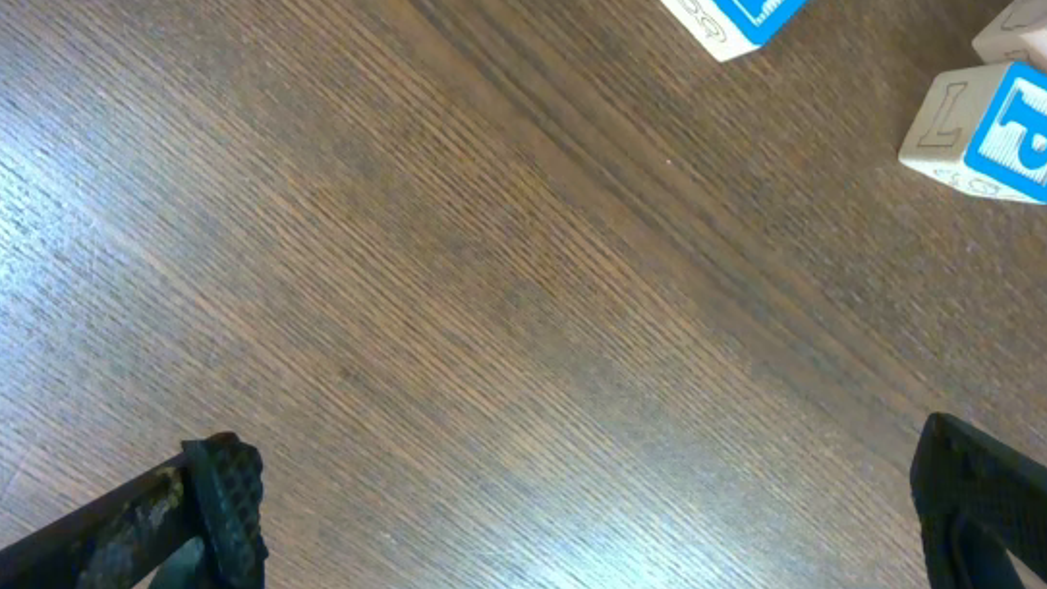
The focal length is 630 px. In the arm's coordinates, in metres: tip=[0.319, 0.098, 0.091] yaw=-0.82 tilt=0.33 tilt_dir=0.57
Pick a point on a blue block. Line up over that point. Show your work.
Blue block: pixel (1040, 118)
Going straight down, the gripper lands at: (544, 308)
Offset right in the picture ≈ 0.132 m
Offset up in the picture ≈ 0.059 m
Picture right, in the arm's axes = (cos(yaw), sin(yaw)) = (cos(-0.82), sin(-0.82)) = (0.682, -0.731)
Picture up, in the arm's axes = (-sin(yaw), cos(yaw)) = (0.731, 0.682)
Move = offset right × picture right + offset up × picture up = 0.132 × (0.682, -0.731) + 0.059 × (0.731, 0.682) = (0.133, -0.056) m
Target = tip + move = (0.319, 0.098) + (0.133, -0.056) = (0.452, 0.042) m
Length of the move = √(0.133² + (-0.056)²) = 0.144 m
Lined up to begin with (within 0.02 m)? 0.144 ≥ 0.02, so no
